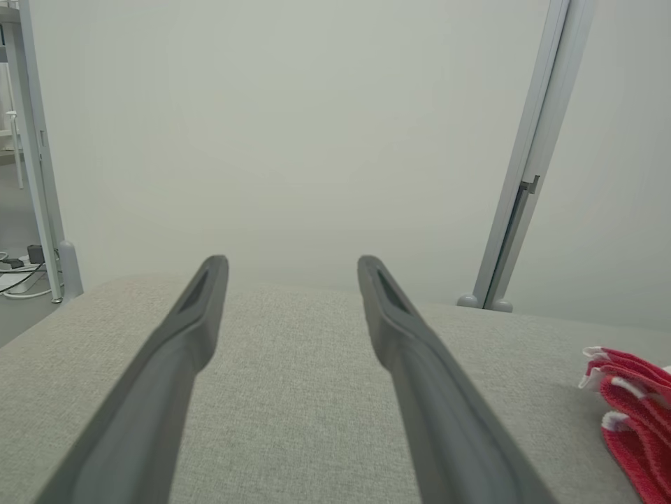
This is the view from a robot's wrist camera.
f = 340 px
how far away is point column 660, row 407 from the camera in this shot 24.0 centimetres
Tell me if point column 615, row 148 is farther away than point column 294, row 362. Yep
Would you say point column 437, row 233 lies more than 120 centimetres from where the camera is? Nope
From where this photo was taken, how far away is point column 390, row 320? 8.1 centimetres
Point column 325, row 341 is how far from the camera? 35.8 centimetres
